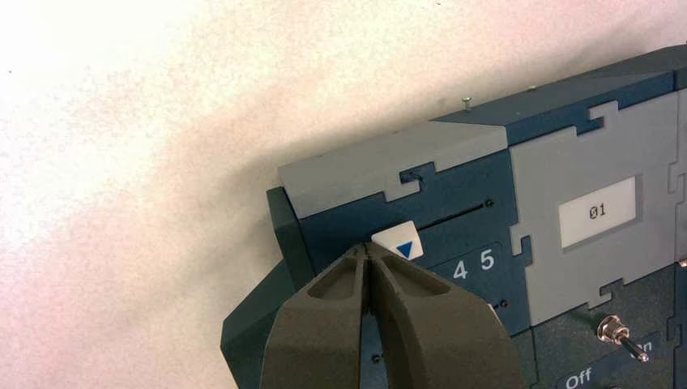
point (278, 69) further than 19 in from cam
no

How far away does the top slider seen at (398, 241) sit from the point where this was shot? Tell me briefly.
About 5.8 in from the camera.

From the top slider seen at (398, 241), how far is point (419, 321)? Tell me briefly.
I'd say 2.9 in.

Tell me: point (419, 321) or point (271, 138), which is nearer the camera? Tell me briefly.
Point (419, 321) is nearer the lens.

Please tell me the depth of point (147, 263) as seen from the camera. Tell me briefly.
8.4 in from the camera.

